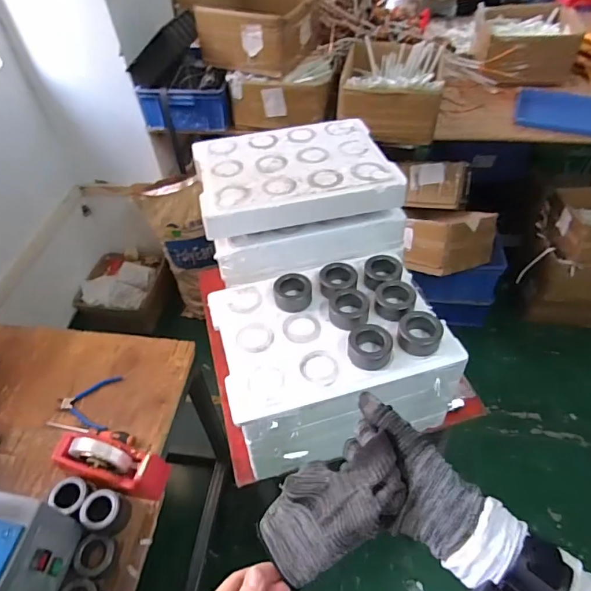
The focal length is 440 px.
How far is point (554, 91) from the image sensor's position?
1.571 meters

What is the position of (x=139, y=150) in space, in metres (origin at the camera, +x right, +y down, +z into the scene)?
(-0.645, -0.597, 1.794)

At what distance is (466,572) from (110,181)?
1876mm

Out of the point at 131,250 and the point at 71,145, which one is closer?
the point at 71,145

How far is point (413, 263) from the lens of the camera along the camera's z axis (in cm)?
150.7

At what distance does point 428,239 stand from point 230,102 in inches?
31.73

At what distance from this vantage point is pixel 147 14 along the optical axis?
1.488 metres

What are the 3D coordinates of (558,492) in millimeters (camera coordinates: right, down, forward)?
(838, 629, 1405)

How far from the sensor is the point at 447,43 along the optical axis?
173.9 centimetres

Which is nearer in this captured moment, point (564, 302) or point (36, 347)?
point (36, 347)

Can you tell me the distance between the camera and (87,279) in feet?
6.091

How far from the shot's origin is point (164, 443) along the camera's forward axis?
92.5cm

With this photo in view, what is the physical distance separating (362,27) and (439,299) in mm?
985

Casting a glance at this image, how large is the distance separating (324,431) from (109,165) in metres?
1.579

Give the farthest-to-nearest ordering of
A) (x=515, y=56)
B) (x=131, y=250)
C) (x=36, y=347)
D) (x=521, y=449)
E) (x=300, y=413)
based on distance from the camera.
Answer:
(x=131, y=250), (x=515, y=56), (x=521, y=449), (x=36, y=347), (x=300, y=413)

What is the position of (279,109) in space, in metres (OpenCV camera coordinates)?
(-0.052, -0.603, 1.422)

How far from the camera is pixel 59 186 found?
5.572 ft

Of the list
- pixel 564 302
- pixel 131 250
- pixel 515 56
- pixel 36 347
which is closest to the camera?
pixel 36 347

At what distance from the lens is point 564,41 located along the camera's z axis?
4.949 ft

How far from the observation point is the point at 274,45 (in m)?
1.312

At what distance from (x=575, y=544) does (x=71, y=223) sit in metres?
2.116

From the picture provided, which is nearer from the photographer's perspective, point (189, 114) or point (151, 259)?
point (189, 114)

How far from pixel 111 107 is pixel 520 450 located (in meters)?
1.895
